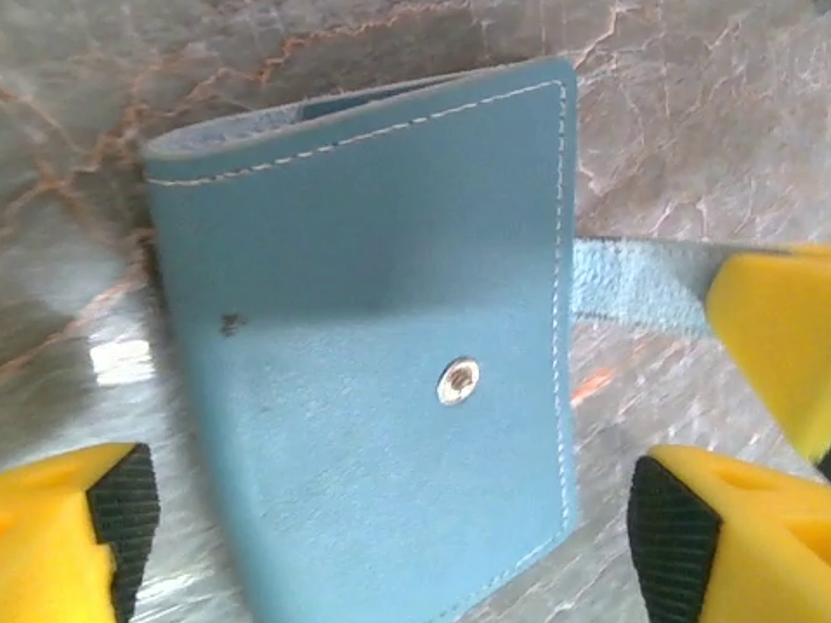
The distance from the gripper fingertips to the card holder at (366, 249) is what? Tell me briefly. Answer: My estimate: 3.2 centimetres.
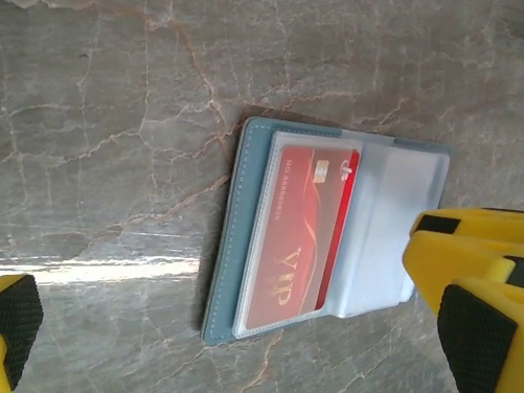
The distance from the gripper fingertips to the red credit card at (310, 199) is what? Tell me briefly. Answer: My estimate: 10.3 centimetres.
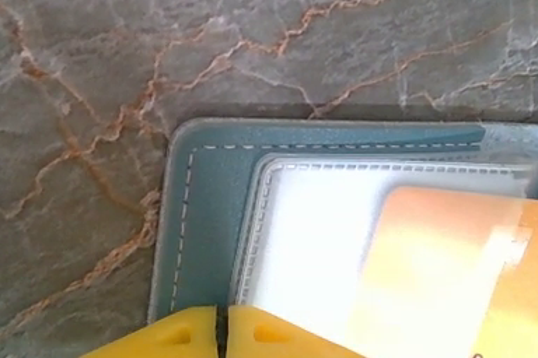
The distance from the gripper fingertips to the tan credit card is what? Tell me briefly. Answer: My estimate: 5.0 centimetres.
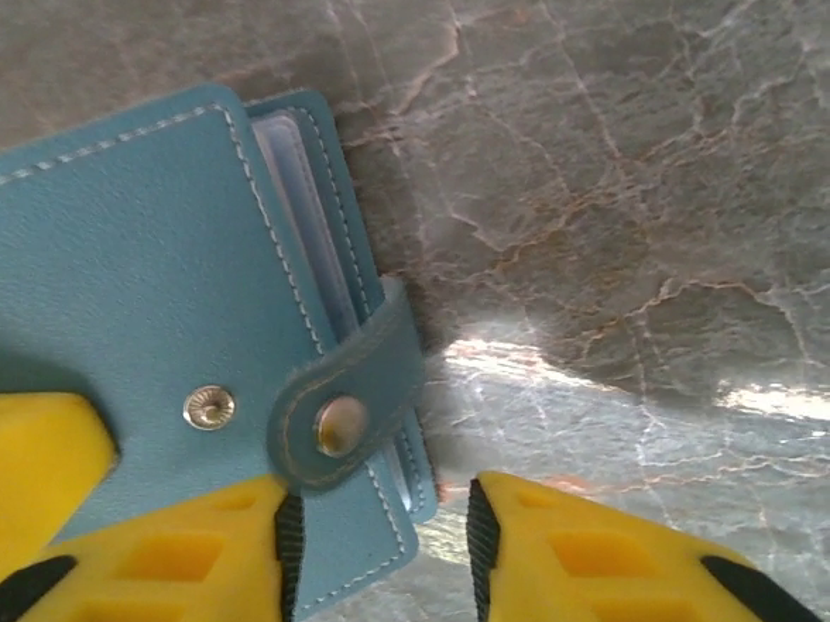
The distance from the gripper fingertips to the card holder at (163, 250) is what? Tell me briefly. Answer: My estimate: 5.5 centimetres.
